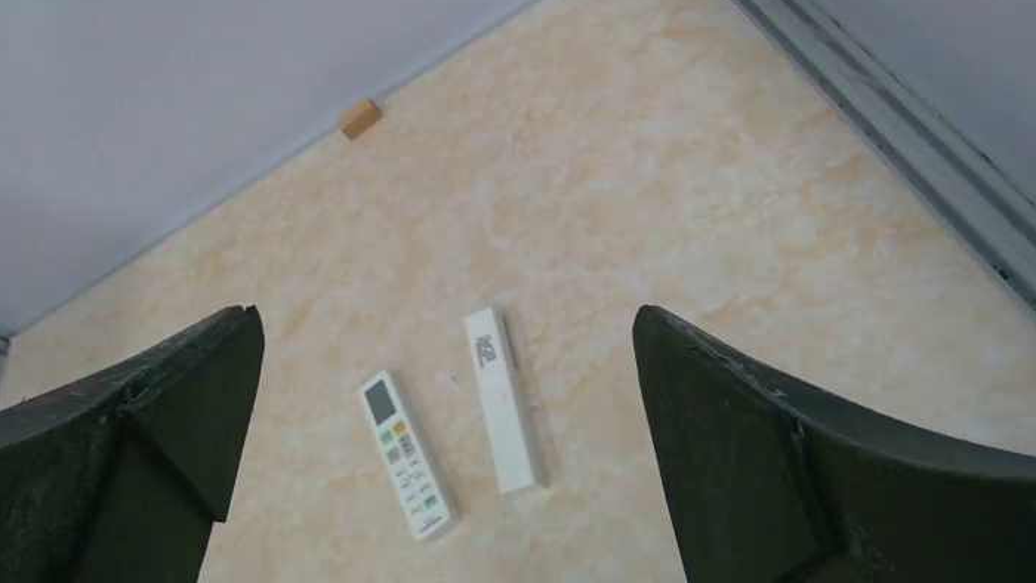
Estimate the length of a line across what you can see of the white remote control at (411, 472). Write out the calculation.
True size ~ 15.2 cm
Endpoints: (375, 378), (436, 535)
Size in the image = sqrt((436 - 375)**2 + (535 - 378)**2) = 168 px
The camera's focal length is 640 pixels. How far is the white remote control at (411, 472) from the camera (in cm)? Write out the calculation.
Distance from the camera = focal length * true size / size in the image = 640 * 15.2 / 168 = 57.9 cm
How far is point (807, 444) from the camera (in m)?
0.077
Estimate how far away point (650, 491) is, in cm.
43.9
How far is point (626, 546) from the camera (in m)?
0.429
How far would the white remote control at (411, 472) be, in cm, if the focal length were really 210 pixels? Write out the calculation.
Distance from the camera = focal length * true size / size in the image = 210 * 15.2 / 168 = 19.0 cm
